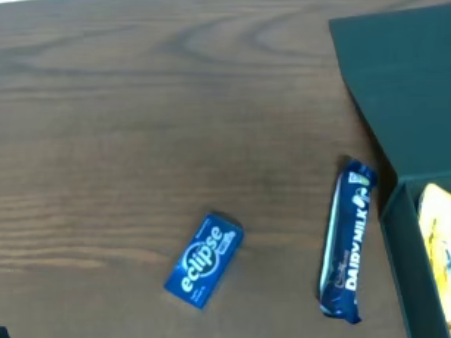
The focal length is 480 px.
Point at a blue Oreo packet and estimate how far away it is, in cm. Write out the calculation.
Location: (203, 262)
Endpoints: (182, 299), (227, 220)
Span in pixels = sqrt((227 - 182)^2 + (299 - 220)^2) = 91 px
Physical span ≈ 7.9 cm
Depth = focal length * physical span / span in pixels = 480 * 7.9 / 91 = 41.7 cm
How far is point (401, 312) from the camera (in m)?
0.405
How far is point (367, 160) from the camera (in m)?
0.467
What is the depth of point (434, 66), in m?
0.502
